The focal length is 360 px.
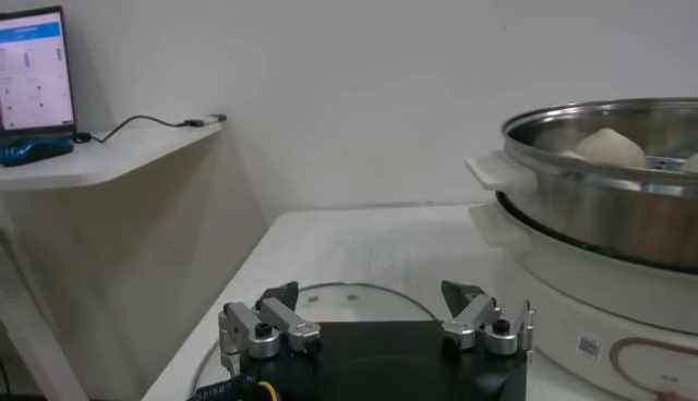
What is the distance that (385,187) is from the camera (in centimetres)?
75.2

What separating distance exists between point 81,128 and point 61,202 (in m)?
0.217

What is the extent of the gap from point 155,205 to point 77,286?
0.399 metres

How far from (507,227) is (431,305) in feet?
0.554

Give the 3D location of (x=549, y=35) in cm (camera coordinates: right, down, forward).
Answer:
(33.0, -28.3, 59.5)

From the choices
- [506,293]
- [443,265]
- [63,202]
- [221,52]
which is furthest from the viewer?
[63,202]

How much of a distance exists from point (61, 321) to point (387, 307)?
3.669ft

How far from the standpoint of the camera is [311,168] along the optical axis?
75.9cm

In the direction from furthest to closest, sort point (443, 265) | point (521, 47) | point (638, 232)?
point (521, 47) → point (443, 265) → point (638, 232)

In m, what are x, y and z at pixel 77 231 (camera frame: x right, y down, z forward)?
(-0.705, 0.071, 0.910)

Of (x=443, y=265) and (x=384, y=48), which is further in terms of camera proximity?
(x=384, y=48)

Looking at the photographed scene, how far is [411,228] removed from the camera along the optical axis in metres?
0.662

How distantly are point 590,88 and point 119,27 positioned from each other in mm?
899

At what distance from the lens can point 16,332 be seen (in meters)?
0.845

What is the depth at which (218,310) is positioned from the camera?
1.674 ft

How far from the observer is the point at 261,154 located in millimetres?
762

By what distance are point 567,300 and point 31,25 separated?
1.056 metres

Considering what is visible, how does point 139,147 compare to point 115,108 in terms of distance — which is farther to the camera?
point 115,108

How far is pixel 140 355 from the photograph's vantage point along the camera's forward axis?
3.519ft

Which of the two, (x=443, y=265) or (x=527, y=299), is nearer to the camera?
(x=527, y=299)

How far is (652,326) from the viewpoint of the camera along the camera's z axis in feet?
0.887

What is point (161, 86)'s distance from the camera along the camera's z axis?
740mm

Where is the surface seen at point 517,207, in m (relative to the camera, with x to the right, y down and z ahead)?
(0.160, 0.003, 0.346)
